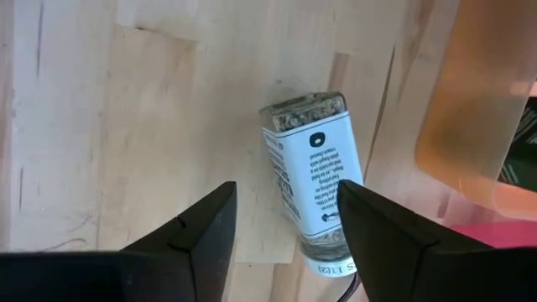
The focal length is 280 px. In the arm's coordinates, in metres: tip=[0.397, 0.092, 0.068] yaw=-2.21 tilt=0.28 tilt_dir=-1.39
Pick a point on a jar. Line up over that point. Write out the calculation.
Jar: pixel (312, 189)
Spot straight below the gripper: (261, 158)
Error right in the picture ≈ 0.021 m
Error up in the picture ≈ -0.010 m
Picture right, in the arm's axes = (cos(yaw), sin(yaw)) = (cos(-2.21), sin(-2.21)) = (-0.597, -0.803)
Picture up, in the arm's axes = (-sin(yaw), cos(yaw)) = (0.803, -0.597)
Move = error right × picture right + error up × picture up = 0.021 × (-0.597, -0.803) + (-0.010) × (0.803, -0.597) = (-0.021, -0.011) m
Goal = tip + move = (0.397, 0.092) + (-0.021, -0.011) = (0.376, 0.081) m
Distance to move = √((-0.021)² + (-0.011)²) = 0.024 m
Lined up to begin with (within 0.02 m)? 0.024 ≥ 0.02, so no
